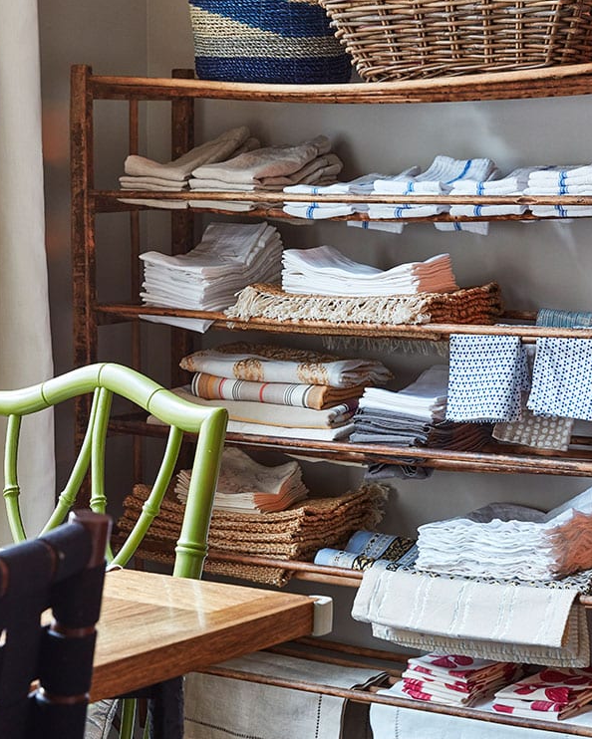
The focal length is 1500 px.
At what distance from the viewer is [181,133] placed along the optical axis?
3.09 metres

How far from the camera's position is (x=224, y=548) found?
2779 millimetres

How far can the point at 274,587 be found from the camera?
2881 millimetres

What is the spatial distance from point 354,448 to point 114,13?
1.10 m

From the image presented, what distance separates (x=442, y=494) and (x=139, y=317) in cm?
67

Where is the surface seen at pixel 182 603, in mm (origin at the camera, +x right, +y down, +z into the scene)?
(-117, 243, 1580)

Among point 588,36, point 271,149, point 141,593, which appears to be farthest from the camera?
point 271,149

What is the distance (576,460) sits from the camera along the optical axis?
2458 mm

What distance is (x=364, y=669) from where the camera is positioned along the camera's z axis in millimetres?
2755

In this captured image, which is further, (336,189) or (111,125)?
(111,125)

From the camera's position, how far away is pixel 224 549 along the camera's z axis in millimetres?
2779

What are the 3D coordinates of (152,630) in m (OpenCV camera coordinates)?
(-0.14, 0.25, 1.46)

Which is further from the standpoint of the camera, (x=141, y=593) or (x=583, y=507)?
(x=583, y=507)

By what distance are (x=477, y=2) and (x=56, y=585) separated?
4.95ft

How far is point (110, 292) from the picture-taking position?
3134 mm

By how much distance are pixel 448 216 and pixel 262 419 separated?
1.74ft

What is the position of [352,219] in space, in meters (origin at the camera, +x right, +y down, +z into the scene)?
(0.10, -0.27, 2.66)

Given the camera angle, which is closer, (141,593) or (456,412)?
(141,593)

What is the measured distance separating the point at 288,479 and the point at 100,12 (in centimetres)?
103

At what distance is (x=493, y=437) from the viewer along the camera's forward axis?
2.63m

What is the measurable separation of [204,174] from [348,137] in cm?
34

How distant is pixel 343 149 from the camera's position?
117 inches

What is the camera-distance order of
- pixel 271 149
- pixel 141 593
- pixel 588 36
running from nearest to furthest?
pixel 141 593, pixel 588 36, pixel 271 149
